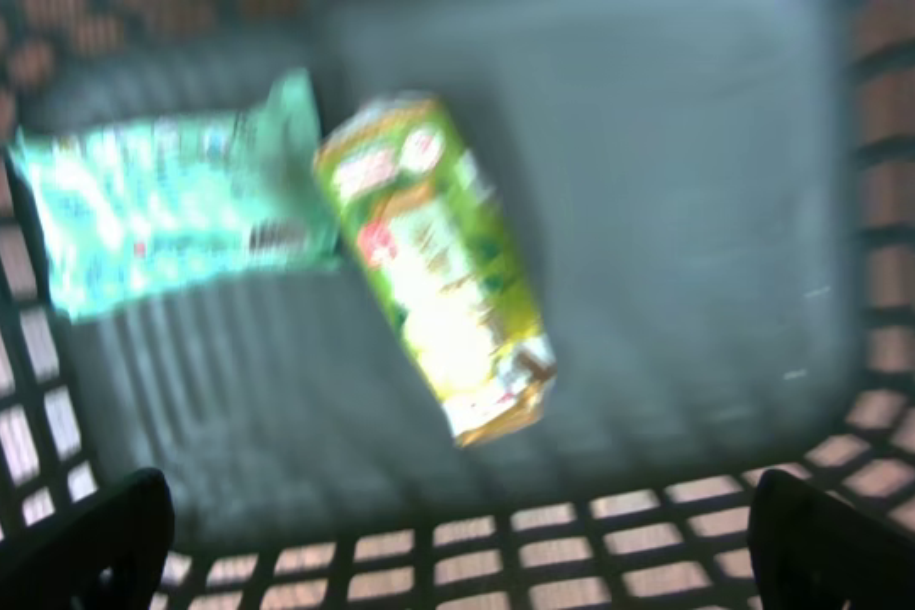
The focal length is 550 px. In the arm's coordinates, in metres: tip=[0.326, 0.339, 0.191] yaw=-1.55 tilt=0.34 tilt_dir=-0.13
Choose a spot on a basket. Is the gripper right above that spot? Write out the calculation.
Basket: at (344, 515)
Spot straight below the gripper: (432, 355)
Offset right in the picture: about -0.041 m
Offset up in the picture: about -0.087 m
Picture right, in the arm's axes = (cos(yaw), sin(yaw)) = (cos(-1.55), sin(-1.55)) = (0.021, -1.000)
Picture up, in the arm's axes = (-sin(yaw), cos(yaw)) = (1.000, 0.021)
Move = offset right * picture right + offset up * picture up = -0.041 * (0.021, -1.000) + (-0.087) * (1.000, 0.021) = (-0.088, 0.039) m
Goal = tip + move = (0.326, 0.339) + (-0.088, 0.039) = (0.238, 0.378) m
Distance to move = sqrt((-0.088)^2 + 0.039^2) = 0.096 m
Lined up (within 0.02 m)? 0.096 >= 0.02, so no
